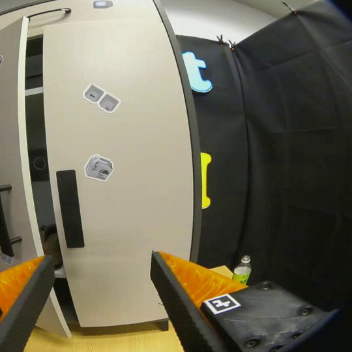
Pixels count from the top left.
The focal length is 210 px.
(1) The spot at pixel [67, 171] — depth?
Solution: about 31.8 centimeters
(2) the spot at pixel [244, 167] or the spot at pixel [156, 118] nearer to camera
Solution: the spot at pixel [156, 118]
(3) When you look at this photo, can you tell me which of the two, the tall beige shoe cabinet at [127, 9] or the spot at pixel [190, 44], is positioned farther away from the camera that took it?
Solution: the spot at pixel [190, 44]
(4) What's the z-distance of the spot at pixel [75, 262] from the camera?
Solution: about 34.7 centimeters
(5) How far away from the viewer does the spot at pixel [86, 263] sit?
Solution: about 35.4 centimeters
